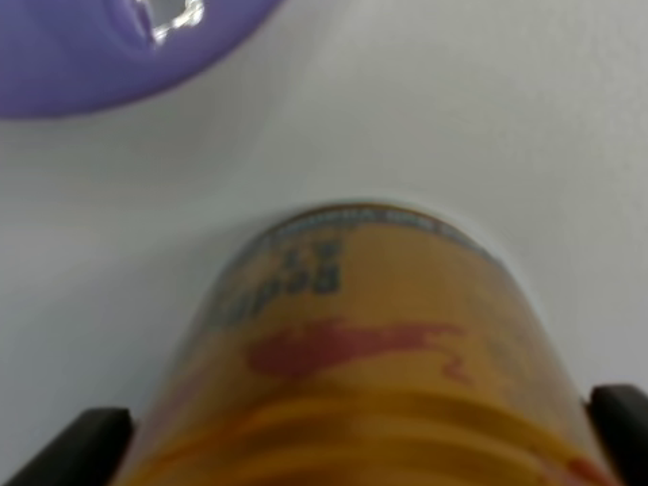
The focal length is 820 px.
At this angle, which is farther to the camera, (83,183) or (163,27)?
(83,183)

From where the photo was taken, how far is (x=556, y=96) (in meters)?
0.130

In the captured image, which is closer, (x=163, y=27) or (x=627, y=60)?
(x=163, y=27)

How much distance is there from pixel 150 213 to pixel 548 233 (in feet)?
0.220

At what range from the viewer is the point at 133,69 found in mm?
85

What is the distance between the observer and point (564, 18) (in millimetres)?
127

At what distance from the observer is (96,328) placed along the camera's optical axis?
0.147 metres

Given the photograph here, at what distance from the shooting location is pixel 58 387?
15.1cm

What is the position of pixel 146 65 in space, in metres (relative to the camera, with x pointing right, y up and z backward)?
(-0.018, 0.018, -0.085)

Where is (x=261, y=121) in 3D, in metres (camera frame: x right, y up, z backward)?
(-0.010, 0.020, -0.135)

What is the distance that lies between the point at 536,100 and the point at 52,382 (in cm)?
9.7

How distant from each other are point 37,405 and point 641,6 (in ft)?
0.404

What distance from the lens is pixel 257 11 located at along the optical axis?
0.282ft

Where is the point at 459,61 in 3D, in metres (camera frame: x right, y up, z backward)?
(0.022, 0.029, -0.130)

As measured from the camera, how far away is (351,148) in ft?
0.443

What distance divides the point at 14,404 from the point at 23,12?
0.092 meters

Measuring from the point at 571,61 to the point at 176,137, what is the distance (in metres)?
0.065

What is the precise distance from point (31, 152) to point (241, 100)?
0.037 metres

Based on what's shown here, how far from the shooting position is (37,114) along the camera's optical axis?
86 mm

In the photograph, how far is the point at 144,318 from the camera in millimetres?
146
